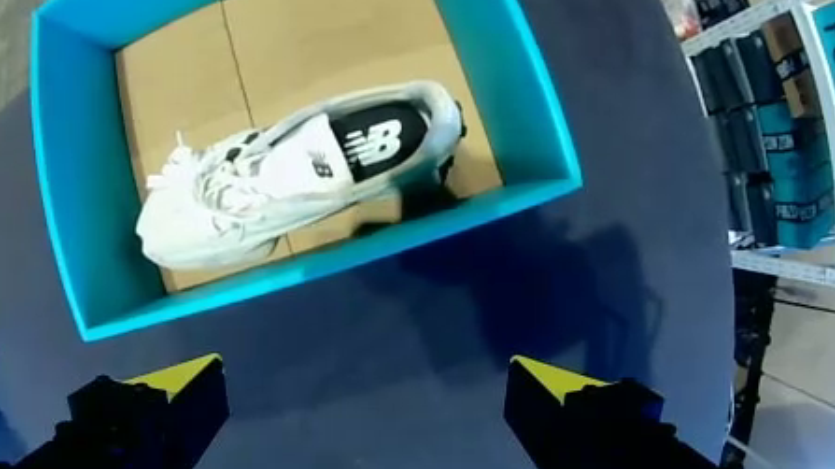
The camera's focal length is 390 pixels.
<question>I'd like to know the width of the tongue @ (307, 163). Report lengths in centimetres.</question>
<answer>4.5</answer>
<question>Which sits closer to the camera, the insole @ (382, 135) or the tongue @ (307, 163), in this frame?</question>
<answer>tongue</answer>
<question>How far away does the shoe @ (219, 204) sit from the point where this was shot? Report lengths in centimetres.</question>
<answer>27.4</answer>
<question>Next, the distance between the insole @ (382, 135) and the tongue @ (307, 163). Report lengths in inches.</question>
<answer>3.1</answer>
